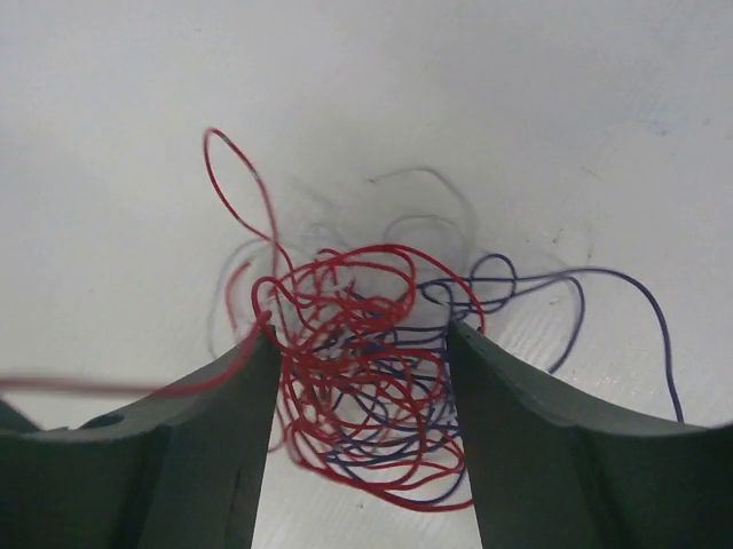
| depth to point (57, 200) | 25.2 centimeters |
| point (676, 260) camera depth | 20.7 centimeters |
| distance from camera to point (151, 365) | 24.2 centimeters |
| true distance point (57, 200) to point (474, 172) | 23.2 centimeters |
